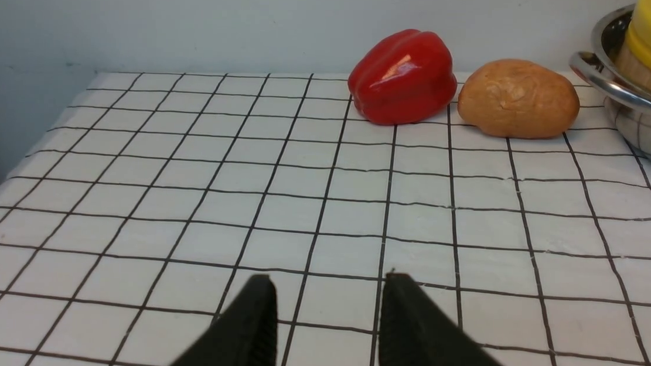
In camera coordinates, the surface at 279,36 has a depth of 54 cm.
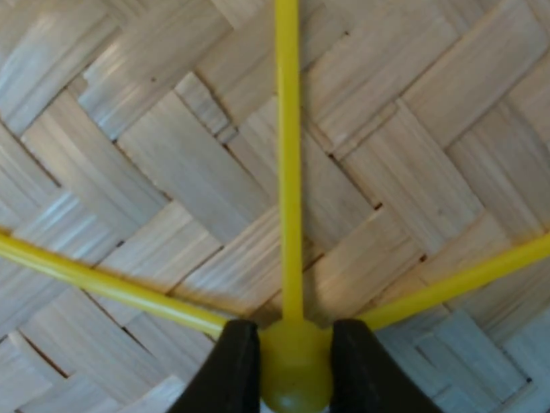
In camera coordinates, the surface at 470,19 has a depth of 12 cm.
